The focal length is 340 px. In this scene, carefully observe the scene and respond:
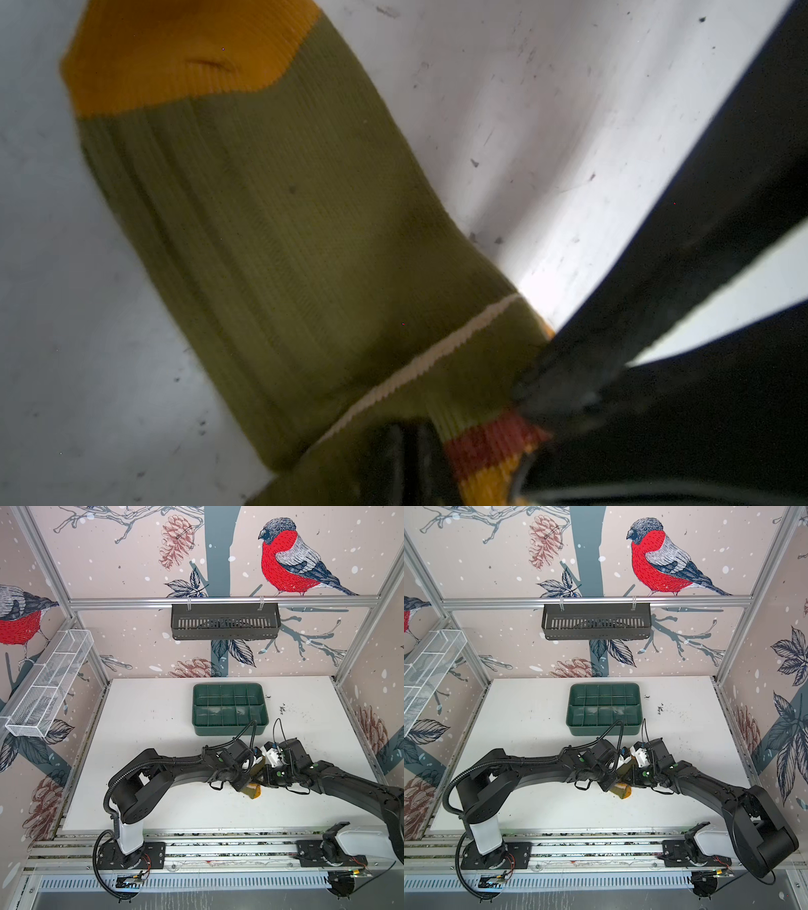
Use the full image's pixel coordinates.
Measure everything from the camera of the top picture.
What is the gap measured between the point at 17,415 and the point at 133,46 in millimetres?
99

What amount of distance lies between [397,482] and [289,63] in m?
0.108

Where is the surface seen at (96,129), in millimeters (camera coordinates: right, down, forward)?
(-86, -32, 95)

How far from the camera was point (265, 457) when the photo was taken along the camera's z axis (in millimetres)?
99

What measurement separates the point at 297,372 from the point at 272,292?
23 millimetres

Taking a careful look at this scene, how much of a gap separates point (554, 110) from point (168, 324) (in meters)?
0.145

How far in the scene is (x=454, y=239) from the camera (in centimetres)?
11.0

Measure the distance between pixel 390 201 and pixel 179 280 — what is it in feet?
0.207

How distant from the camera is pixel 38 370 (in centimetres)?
9.6

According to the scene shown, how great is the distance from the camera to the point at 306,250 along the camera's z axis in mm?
99

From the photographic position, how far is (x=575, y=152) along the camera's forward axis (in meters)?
0.126

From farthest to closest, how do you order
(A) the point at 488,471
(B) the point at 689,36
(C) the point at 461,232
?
(B) the point at 689,36 → (C) the point at 461,232 → (A) the point at 488,471

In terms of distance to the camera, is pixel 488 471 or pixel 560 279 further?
pixel 560 279

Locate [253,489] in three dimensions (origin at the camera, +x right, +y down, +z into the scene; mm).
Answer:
(-45, 66, 104)

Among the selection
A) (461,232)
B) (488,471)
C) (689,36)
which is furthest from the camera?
(689,36)

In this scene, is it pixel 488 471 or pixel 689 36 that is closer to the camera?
pixel 488 471

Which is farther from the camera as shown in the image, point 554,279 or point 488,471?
point 554,279

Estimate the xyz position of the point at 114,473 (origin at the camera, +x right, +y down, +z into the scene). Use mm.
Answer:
(-82, 58, 98)

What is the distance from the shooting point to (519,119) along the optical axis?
0.402 feet

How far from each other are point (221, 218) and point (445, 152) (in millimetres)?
73

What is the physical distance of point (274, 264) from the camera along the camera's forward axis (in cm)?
9.7

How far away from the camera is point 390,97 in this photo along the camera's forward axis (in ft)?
0.377

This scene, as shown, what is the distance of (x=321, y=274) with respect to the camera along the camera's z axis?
10.0 cm
